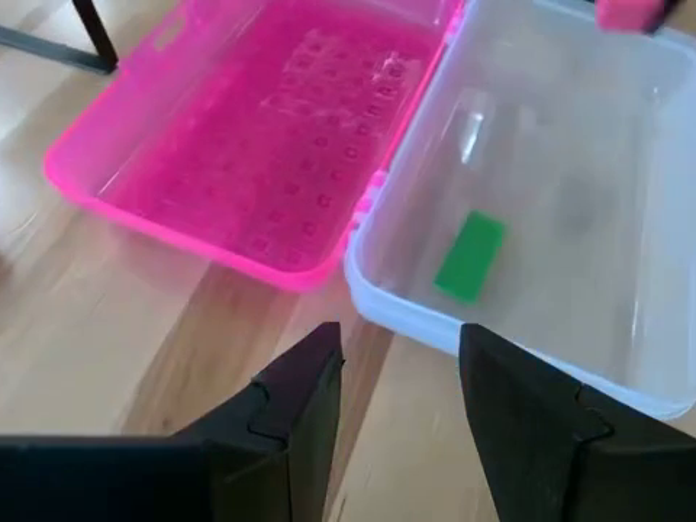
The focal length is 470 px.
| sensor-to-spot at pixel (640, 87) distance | 26.7 centimetres |
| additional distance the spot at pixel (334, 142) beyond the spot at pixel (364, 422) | 6.7 centimetres |
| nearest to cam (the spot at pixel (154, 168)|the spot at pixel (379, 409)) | the spot at pixel (379, 409) |
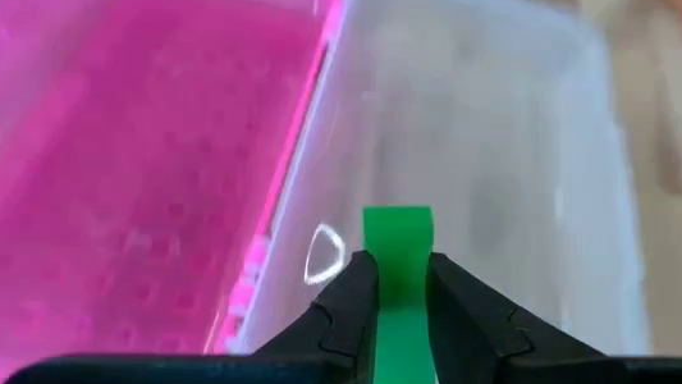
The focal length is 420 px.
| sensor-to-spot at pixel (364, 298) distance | 7.7 centimetres |
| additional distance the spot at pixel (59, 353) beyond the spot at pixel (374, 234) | 4.8 centimetres |
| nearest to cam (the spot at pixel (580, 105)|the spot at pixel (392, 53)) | the spot at pixel (580, 105) |
